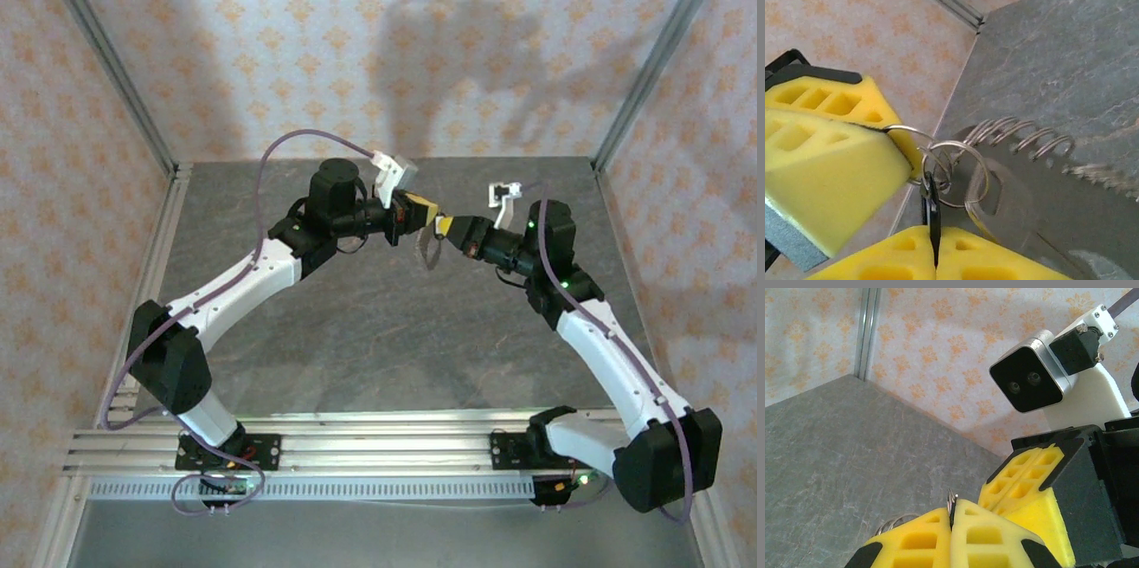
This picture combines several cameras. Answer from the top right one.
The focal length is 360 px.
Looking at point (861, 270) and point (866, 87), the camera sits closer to point (861, 270).
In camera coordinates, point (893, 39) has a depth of 82.9 centimetres.
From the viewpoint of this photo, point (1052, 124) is 52.8 centimetres away.
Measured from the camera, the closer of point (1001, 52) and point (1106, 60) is point (1106, 60).
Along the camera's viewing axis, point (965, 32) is 92.3 centimetres out.
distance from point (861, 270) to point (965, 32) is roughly 90.6 centimetres
